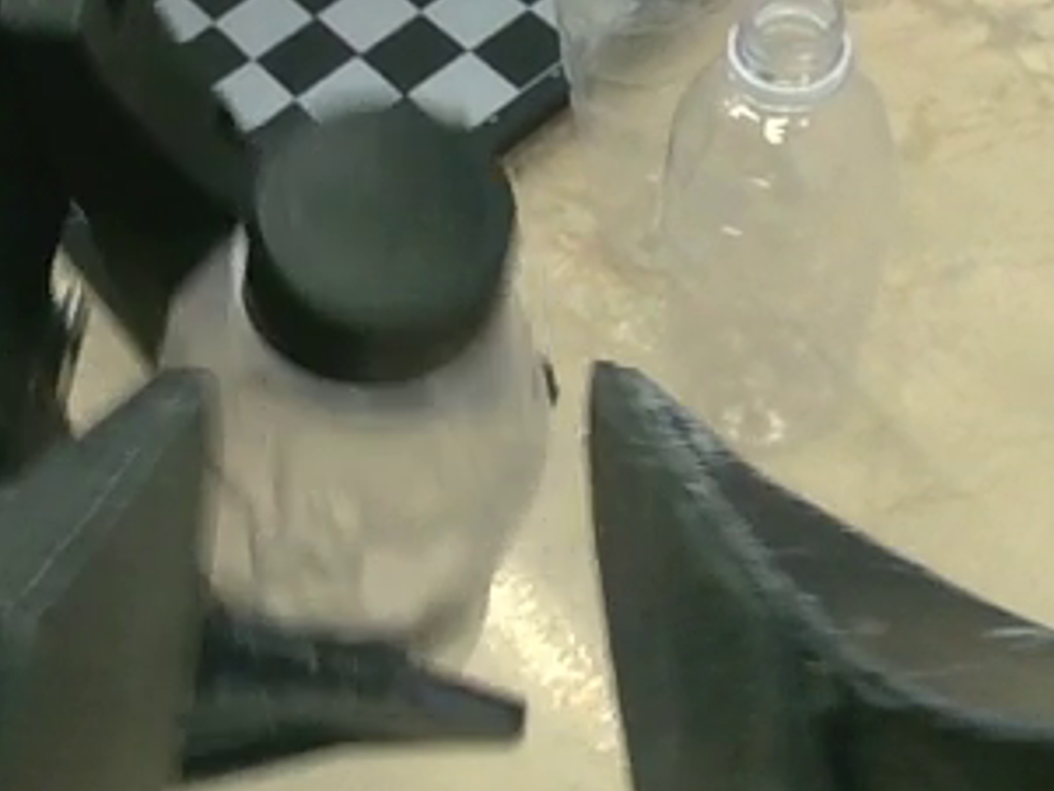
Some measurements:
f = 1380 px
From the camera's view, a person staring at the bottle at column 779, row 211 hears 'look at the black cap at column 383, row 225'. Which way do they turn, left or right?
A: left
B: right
A
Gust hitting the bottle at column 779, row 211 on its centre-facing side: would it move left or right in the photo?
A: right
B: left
A
